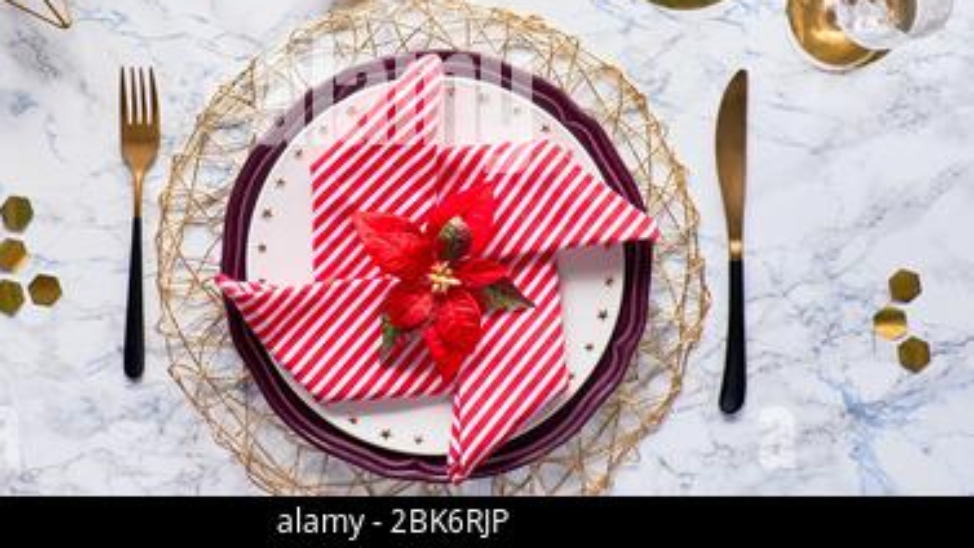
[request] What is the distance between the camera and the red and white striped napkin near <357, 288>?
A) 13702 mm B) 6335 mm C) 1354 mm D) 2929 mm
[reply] C
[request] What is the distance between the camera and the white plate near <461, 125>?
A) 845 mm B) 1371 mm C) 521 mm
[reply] B
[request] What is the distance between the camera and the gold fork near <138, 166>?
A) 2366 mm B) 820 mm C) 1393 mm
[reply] C
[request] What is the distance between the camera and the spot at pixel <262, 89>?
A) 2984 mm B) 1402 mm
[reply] B
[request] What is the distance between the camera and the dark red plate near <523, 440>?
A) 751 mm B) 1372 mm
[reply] B
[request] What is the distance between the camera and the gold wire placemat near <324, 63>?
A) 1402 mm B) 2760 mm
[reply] A
